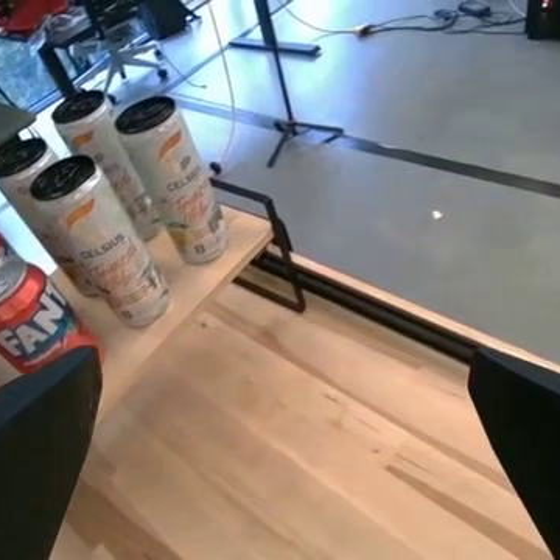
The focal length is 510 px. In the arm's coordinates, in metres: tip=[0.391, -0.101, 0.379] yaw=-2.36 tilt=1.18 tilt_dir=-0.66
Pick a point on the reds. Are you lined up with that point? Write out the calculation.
Reds: pixel (11, 313)
Going straight down, the gripper lands: below the image
Gap right in the image: about -0.228 m
Gap up in the image: about 0.178 m
Image right, in the arm's axes = (cos(yaw), sin(yaw)) = (cos(-2.36), sin(-2.36)) = (-0.710, -0.704)
Image up, in the arm's axes = (-sin(yaw), cos(yaw)) = (0.704, -0.710)
Move = gap right * image right + gap up * image up = -0.228 * (-0.710, -0.704) + 0.178 * (0.704, -0.710) = (0.287, 0.034) m
Goal = tip + move = (0.391, -0.101) + (0.287, 0.034) = (0.678, -0.067) m
Distance to move = sqrt(0.287^2 + 0.034^2) = 0.289 m
Lined up (within 0.02 m)? 0.289 >= 0.02, so no
